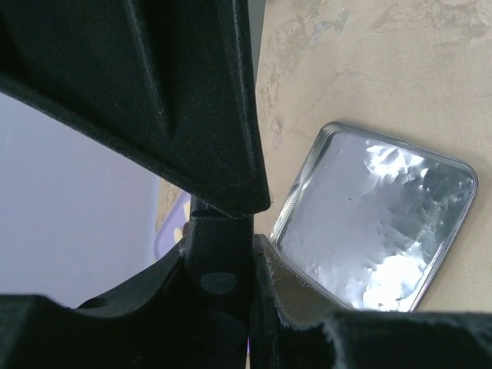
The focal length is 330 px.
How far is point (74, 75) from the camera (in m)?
0.073
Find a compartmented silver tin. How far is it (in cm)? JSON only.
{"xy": [380, 199], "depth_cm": 34.1}
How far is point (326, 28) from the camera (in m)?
0.446
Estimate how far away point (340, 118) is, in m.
0.401
